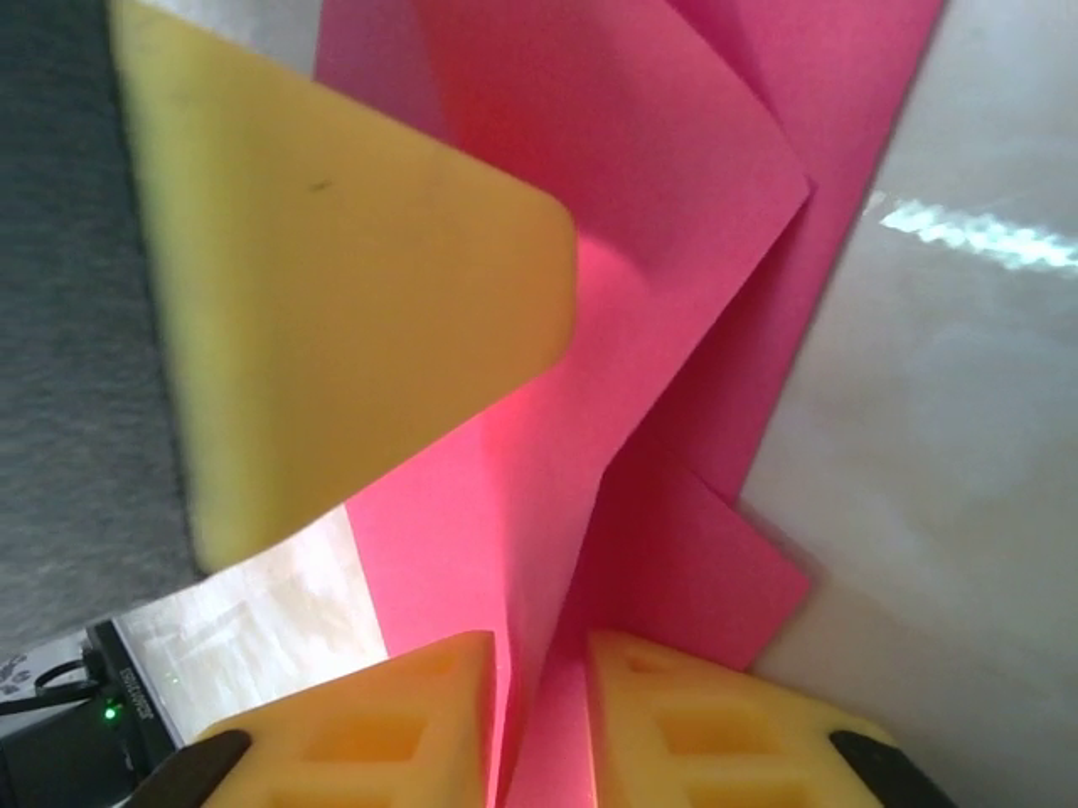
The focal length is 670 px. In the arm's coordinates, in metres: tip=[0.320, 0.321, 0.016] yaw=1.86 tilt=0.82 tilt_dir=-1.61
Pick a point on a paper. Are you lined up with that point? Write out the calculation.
Paper: pixel (597, 101)
Spot straight below the gripper: (555, 654)
Error right in the image ~ 0.008 m
Error up in the image ~ 0.072 m
Image right, in the arm's axes = (cos(yaw), sin(yaw)) = (cos(1.86), sin(1.86)) = (-0.285, 0.958)
Image up, in the arm's axes = (-sin(yaw), cos(yaw)) = (-0.958, -0.285)
Move = error right * image right + error up * image up = 0.008 * (-0.285, 0.958) + 0.072 * (-0.958, -0.285) = (-0.071, -0.013) m
Goal = tip + move = (0.320, 0.321) + (-0.071, -0.013) = (0.249, 0.308) m
Length of the move = sqrt((-0.071)**2 + (-0.013)**2) = 0.072 m
Lined up (within 0.02 m)? 0.072 >= 0.02, so no
